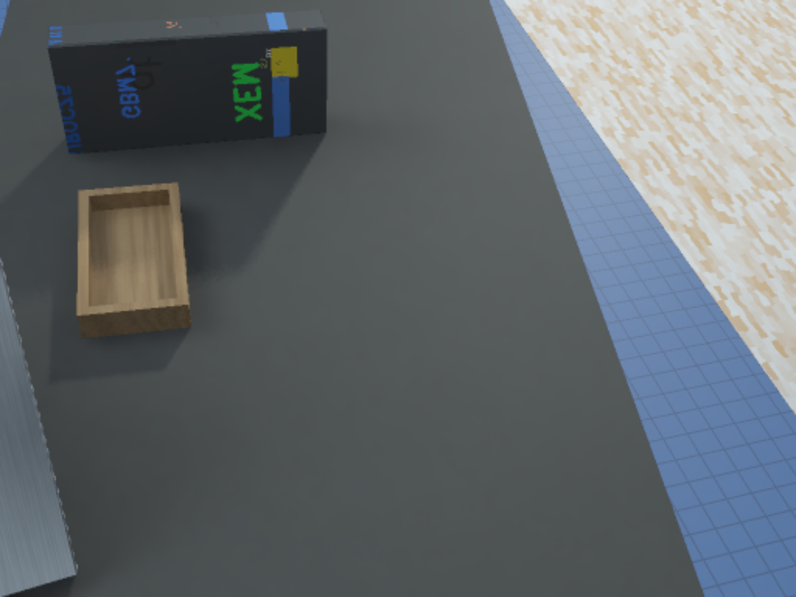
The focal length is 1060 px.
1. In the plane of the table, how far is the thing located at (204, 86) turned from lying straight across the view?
12 degrees
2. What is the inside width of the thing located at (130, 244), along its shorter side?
3 cm
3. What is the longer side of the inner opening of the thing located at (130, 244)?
6 cm
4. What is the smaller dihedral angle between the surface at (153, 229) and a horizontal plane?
0 degrees
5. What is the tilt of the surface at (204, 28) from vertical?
88 degrees
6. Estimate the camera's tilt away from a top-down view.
45 degrees
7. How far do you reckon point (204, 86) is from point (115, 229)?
7 cm
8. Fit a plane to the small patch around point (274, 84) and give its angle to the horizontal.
90 degrees
